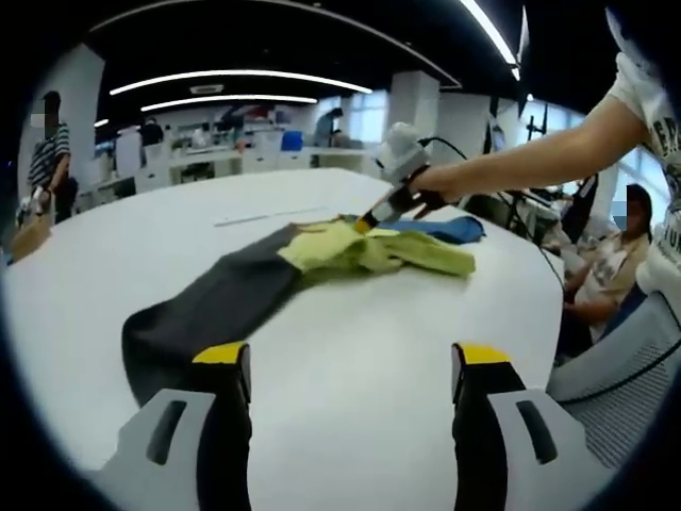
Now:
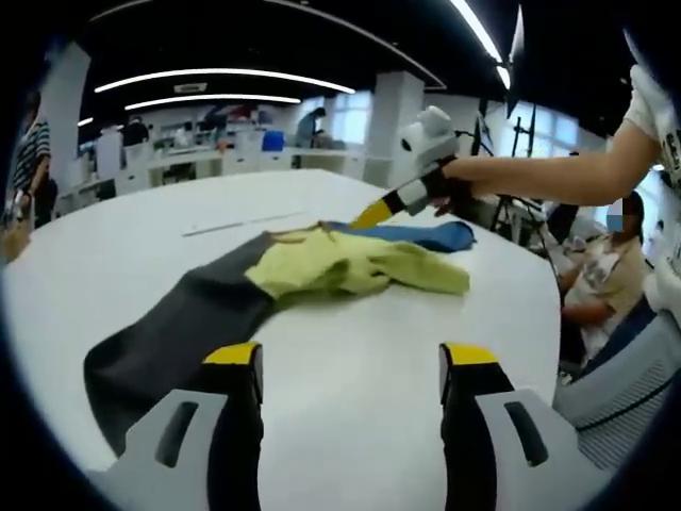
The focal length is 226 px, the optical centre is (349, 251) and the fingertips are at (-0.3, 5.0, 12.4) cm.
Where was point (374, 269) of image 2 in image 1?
[389, 254]
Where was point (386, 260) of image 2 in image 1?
[400, 246]
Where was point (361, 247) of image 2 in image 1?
[377, 236]
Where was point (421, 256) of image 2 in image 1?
[432, 244]
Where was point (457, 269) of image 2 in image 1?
[463, 254]
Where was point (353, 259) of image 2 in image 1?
[371, 245]
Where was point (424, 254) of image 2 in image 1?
[434, 243]
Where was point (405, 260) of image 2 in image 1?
[417, 246]
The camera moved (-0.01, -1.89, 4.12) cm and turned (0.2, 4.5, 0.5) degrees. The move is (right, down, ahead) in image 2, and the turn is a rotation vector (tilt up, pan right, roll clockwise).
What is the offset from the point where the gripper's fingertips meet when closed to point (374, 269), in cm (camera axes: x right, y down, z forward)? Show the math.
Match in image 1: (389, 254)
Lens distortion: small
Corrected for the turn = (389, 254) rotated by (-0.2, -4.5, -0.5) degrees = (371, 254)
Shift in y = 254 − 269 = -15 px
Pixels from centre = 254 − 251 = 3 px
Depth = (focal length × move down − pixels from centre × move ahead) / shift = (226 × (-1.89) − 3 × 4.12) / (-15) = (-427.14 − 12.36) / (-15) = -439.5 / (-15) = 29.3 cm
Right of the camera ≈ 3.2 cm
Down from the camera ≈ 2.5 cm
Offset = (right, down, depth) − fingertips = (3.2, 2.5, 29.3) − (-0.3, 5.0, 12.4) = (3.5, -2.5, 16.9) cm
Between the fingers? no
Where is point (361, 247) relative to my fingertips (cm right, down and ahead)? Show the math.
Match in image 1: (377, 236)
Lens distortion: small
Corrected for the turn = (377, 236) rotated by (-0.2, -4.5, -0.5) degrees = (359, 237)
Shift in y = 237 − 247 = -10 px
Pixels from centre = 237 − 251 = -14 px
Depth = (focal length × move down − pixels from centre × move ahead) / shift = (226 × (-1.89) − (-14) × 4.12) / (-10) = (-427.14 − (-57.68)) / (-10) = -369.46 / (-10) = 36.9 cm
Right of the camera = (x − centre x) × depth / focal length = (361 − 349) × 36.9 / 226 = 2.0 cm
Down from the camera = (y − centre y) × depth / focal length = (247 − 251) × 36.9 / 226 = -0.7 cm
Offset = (right, down, depth) − fingertips = (2.0, -0.7, 36.9) − (-0.3, 5.0, 12.4) = (2.3, -5.7, 24.5) cm
Between the fingers? no
